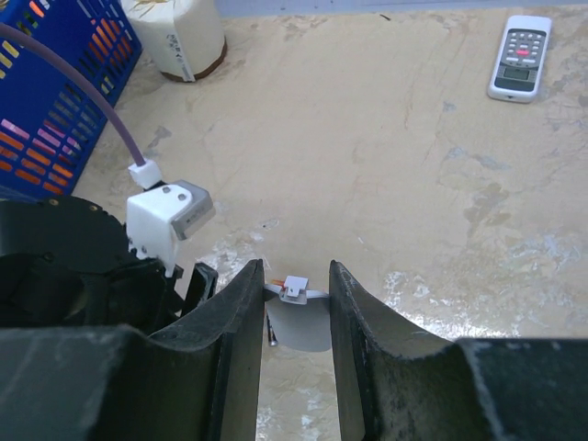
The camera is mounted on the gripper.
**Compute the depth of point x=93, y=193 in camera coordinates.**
around 543 millimeters

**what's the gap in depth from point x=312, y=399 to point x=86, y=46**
around 153 millimeters

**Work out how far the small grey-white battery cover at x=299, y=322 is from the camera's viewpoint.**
around 158 millimeters

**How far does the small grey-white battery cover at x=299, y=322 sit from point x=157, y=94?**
around 561 millimeters

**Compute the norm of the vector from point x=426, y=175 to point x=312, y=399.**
around 286 millimeters

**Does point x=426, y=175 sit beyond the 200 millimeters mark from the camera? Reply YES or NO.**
YES

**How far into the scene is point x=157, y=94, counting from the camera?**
around 594 millimeters

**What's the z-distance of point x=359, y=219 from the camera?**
around 436 millimeters

